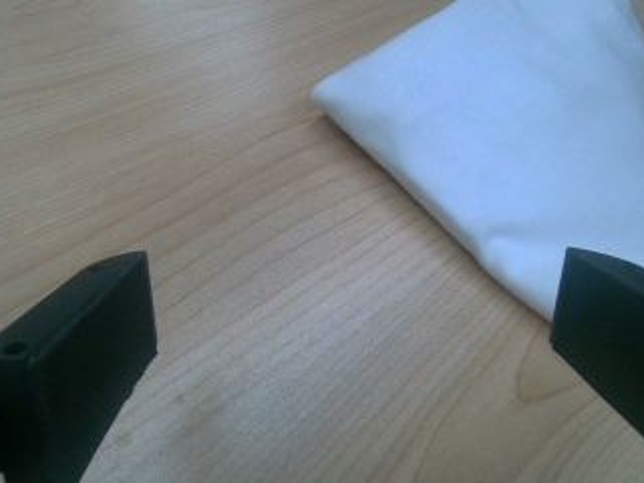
The photo places the surface at x=558, y=33 at a depth of 184 mm.
Between the surface at x=626, y=272 and the surface at x=105, y=39, the one more in the foreground is the surface at x=626, y=272.
The distance from the camera to the surface at x=526, y=258 is 140 mm.
